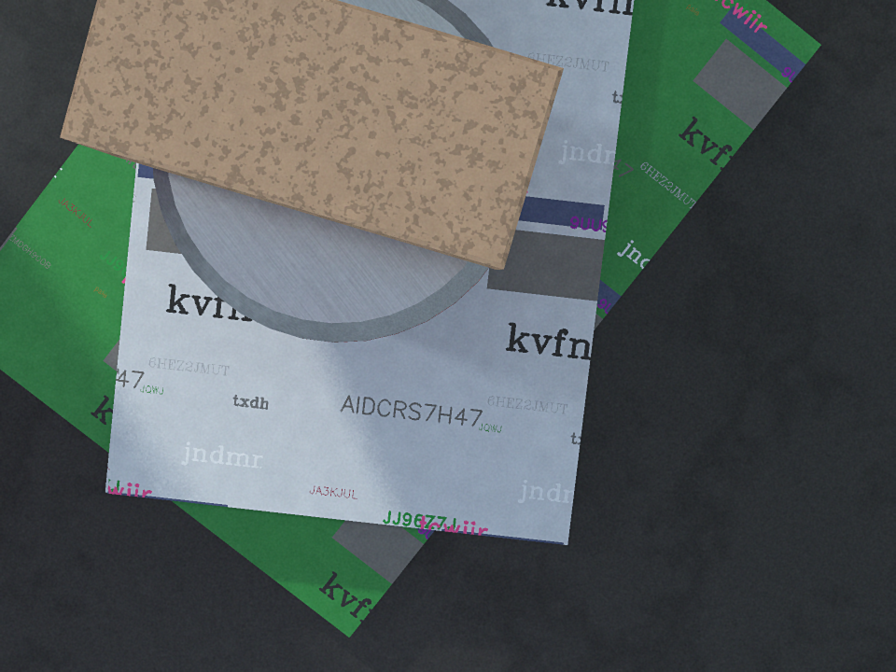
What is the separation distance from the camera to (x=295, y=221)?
0.207m

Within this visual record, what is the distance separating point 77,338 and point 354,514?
103 millimetres

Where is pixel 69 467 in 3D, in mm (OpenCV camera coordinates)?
(-122, 42, 345)

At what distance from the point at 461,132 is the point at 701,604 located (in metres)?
0.225

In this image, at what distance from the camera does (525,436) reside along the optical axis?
0.321 meters

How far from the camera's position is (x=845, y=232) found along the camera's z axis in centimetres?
34.0

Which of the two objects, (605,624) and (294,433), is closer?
(294,433)

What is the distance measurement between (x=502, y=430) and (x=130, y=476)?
0.370 feet

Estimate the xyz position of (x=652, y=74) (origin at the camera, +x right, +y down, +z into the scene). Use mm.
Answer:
(63, -80, 328)

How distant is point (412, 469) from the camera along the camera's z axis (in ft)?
1.055

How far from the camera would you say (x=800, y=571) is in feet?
1.138

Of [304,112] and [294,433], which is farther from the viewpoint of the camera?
[294,433]

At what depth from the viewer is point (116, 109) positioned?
0.574 feet

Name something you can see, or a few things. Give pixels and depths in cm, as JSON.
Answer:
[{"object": "box", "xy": [321, 114], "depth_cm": 17.5}]

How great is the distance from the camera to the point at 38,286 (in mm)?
332

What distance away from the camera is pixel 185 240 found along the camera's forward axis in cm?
20.9

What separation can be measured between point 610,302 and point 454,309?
0.166ft

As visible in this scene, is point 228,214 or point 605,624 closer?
point 228,214
